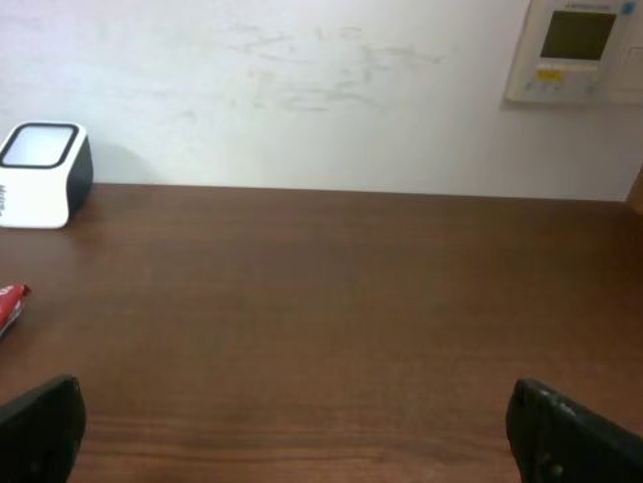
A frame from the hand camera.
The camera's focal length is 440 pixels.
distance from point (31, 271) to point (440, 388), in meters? 0.383 meters
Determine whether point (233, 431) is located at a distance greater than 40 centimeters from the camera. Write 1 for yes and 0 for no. 0
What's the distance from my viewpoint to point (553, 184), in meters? 0.685 meters
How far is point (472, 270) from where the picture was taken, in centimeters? 48.3 centimeters
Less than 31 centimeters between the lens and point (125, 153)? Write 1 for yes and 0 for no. 0
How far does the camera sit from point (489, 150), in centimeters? 64.3 centimeters
